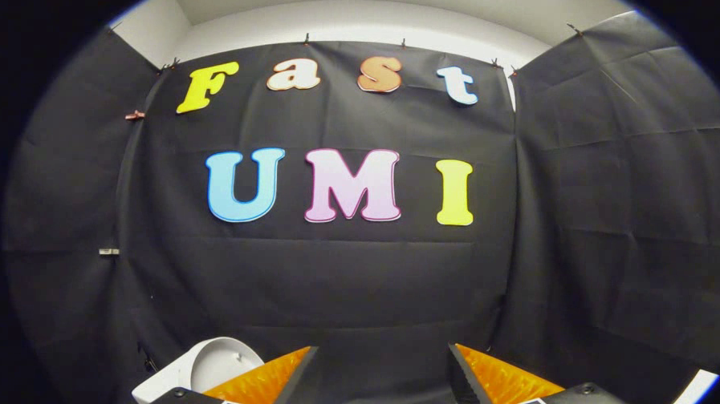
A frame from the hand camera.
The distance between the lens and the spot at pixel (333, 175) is 0.983m.
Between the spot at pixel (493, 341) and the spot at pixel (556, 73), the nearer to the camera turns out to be the spot at pixel (556, 73).
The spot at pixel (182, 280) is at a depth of 0.847m.
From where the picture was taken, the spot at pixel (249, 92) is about 1.005m away.
